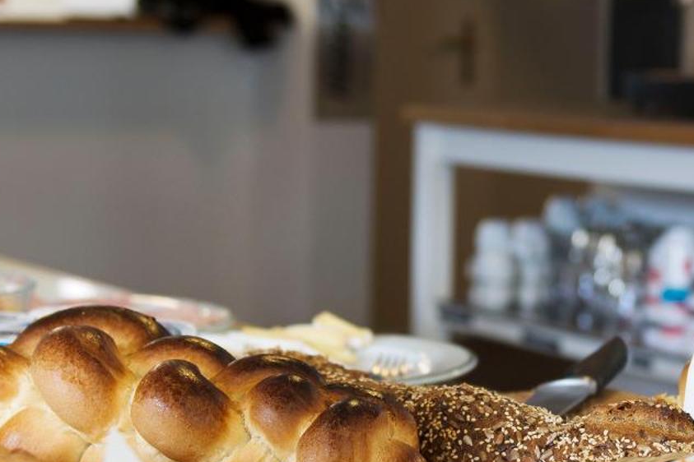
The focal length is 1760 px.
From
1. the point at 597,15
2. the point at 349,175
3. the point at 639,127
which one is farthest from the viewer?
the point at 597,15

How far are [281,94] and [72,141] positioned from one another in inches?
27.6

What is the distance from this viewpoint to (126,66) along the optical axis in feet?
18.4

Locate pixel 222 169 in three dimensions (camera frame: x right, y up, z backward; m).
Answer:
(-0.41, 0.20, -5.85)

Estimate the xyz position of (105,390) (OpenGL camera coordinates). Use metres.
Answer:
(-0.13, -0.09, -0.99)

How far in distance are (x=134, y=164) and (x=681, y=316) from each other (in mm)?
2811

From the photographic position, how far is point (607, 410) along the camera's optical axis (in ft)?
3.43

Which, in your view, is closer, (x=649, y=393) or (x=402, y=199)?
(x=649, y=393)

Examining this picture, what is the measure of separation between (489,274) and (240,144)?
2.14m

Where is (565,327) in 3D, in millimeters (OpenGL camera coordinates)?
(449, -198, -3583)

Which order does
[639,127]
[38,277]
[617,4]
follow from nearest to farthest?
1. [38,277]
2. [639,127]
3. [617,4]

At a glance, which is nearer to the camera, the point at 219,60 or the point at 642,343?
the point at 642,343

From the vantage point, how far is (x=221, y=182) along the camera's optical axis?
5.86 metres

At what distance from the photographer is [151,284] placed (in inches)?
227

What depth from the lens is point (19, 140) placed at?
5468 mm

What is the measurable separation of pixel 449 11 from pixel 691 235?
12.2 feet

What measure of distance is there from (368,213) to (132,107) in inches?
34.2

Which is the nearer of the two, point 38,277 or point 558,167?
point 38,277

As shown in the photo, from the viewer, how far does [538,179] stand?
7260mm

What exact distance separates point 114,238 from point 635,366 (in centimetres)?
270

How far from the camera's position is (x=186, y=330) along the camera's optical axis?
1382 mm

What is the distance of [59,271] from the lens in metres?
5.75

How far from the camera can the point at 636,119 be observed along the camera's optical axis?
11.5 feet
